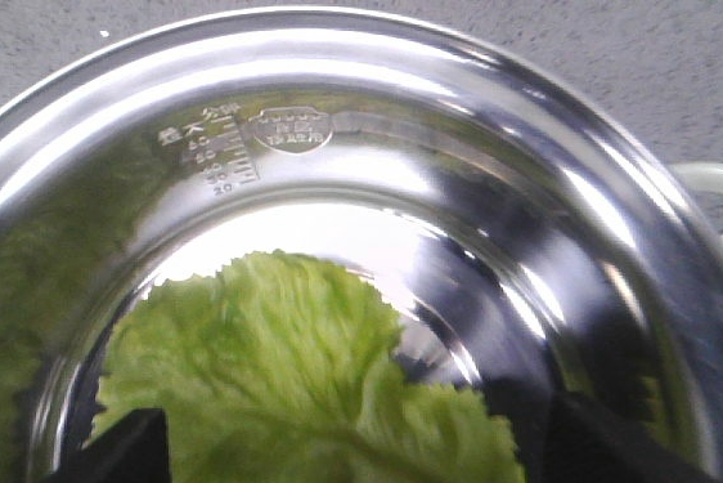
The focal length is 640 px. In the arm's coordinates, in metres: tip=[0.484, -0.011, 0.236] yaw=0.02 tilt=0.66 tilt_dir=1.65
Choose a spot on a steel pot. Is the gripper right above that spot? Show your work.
Steel pot: at (471, 143)
Where the gripper would land: (361, 451)
Error right in the picture: about 0.036 m
Error up in the picture: about 0.093 m
Picture right, in the arm's axes = (cos(yaw), sin(yaw)) = (cos(0.02), sin(0.02)) = (1.000, 0.020)
Picture up, in the arm's axes = (-sin(yaw), cos(yaw)) = (-0.020, 1.000)
Move = error right * picture right + error up * picture up = 0.036 * (1.000, 0.020) + 0.093 * (-0.020, 1.000) = (0.034, 0.094) m
New position = tip + move = (0.484, -0.011) + (0.034, 0.094) = (0.518, 0.083) m
Length of the move = sqrt(0.034^2 + 0.094^2) = 0.100 m
Lined up (within 0.02 m)? 0.100 >= 0.02, so no
